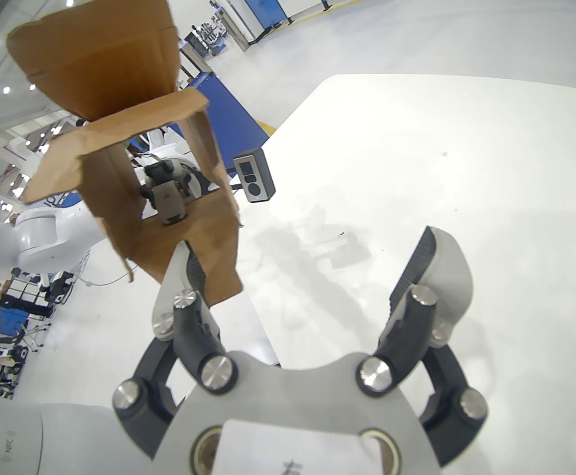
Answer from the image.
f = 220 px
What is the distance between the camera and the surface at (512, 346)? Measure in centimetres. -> 20.4 cm
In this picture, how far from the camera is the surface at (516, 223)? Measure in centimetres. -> 25.1 cm
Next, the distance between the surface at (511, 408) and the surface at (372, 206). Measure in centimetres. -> 28.7 cm
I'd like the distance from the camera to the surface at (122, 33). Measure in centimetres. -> 9.6 cm
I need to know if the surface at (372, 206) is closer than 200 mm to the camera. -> nope
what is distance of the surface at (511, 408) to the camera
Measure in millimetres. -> 183 mm
